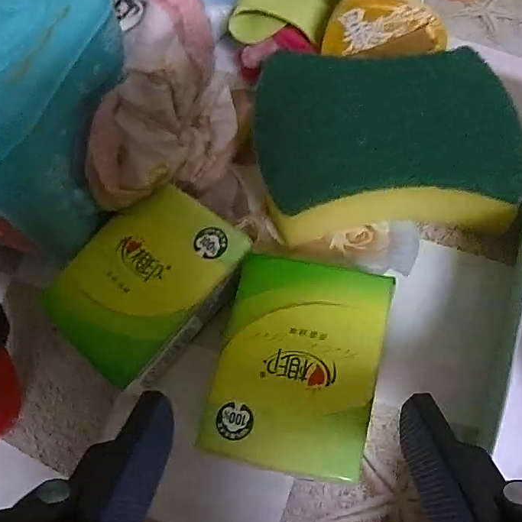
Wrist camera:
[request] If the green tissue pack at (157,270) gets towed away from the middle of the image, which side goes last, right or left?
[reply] right
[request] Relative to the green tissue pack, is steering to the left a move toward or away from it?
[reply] toward
